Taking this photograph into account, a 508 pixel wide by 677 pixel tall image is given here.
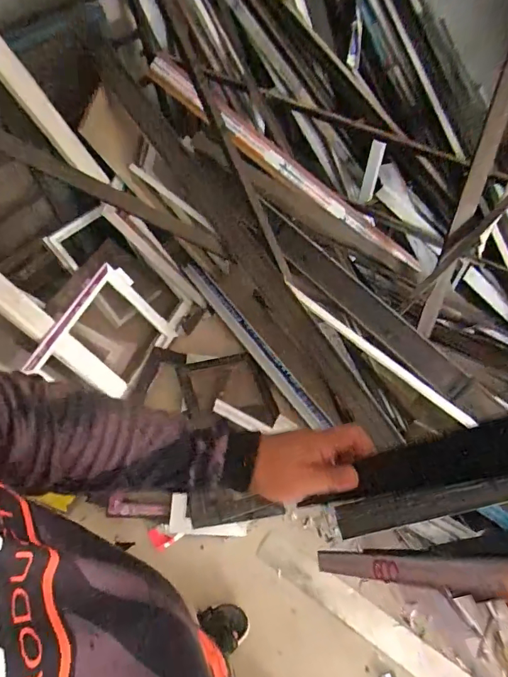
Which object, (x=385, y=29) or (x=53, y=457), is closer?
(x=53, y=457)

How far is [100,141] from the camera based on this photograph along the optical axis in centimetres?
153.3

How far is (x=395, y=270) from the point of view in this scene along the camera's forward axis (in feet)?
5.31

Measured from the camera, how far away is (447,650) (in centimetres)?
108.0

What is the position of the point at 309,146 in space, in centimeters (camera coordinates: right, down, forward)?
(20.9, -73.4, 161.3)

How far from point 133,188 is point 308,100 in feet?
2.23

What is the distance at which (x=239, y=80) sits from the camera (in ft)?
5.23

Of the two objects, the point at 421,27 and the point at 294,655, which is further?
the point at 421,27

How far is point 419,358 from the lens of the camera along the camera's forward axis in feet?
4.45

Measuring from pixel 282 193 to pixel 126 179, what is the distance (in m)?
0.56

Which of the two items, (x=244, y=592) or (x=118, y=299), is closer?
(x=244, y=592)

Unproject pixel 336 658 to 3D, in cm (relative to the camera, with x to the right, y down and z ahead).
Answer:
(21.5, 84.0, 111.2)

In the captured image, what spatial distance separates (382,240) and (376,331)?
0.40 meters

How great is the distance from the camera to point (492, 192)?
1208 mm

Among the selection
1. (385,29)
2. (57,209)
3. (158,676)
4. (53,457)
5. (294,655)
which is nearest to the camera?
(158,676)

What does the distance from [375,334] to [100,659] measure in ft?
4.29

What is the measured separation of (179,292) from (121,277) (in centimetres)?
28.3

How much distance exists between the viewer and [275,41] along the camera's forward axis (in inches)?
53.96

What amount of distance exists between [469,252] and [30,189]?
151.6 centimetres

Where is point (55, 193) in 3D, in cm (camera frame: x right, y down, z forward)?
(-70.7, -51.6, 151.0)

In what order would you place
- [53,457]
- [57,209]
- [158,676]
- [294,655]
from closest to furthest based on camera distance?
[158,676] → [53,457] → [294,655] → [57,209]

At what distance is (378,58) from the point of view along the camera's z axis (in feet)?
4.46

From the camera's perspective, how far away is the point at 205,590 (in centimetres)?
122.5
